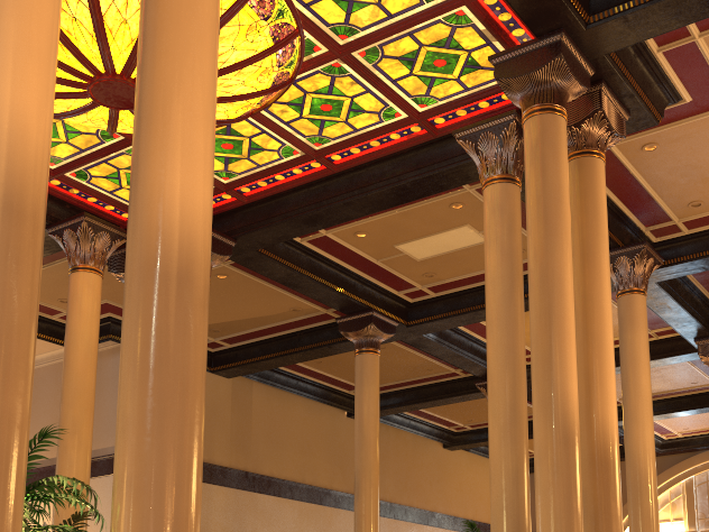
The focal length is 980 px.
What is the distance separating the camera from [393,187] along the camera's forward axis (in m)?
10.5

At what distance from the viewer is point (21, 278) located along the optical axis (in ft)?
11.4

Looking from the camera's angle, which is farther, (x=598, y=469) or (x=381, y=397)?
(x=381, y=397)

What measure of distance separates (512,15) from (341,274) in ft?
18.2

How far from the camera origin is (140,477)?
149 inches

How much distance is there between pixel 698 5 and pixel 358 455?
7619 mm

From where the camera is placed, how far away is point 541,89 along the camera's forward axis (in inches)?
322

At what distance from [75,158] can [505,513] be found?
19.2 feet

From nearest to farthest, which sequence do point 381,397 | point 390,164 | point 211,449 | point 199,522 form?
point 199,522 → point 390,164 → point 211,449 → point 381,397

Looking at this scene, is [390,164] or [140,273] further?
[390,164]

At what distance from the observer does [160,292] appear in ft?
13.4

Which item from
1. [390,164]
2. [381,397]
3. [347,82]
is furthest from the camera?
[381,397]

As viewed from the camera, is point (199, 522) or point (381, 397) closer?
point (199, 522)

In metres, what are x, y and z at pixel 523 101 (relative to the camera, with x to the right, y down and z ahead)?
(1.37, -1.31, 8.28)

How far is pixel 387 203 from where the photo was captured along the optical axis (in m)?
10.9

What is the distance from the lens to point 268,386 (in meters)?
17.8

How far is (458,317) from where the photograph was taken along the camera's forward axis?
14.1 meters

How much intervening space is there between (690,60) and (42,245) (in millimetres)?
6896

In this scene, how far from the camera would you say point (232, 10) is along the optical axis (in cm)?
792

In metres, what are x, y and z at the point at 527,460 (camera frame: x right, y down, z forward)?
(1.52, 1.66, 8.24)

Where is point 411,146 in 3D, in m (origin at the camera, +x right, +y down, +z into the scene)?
(0.56, -1.17, 10.21)

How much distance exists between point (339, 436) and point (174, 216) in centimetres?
1544

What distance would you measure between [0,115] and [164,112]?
0.88 m
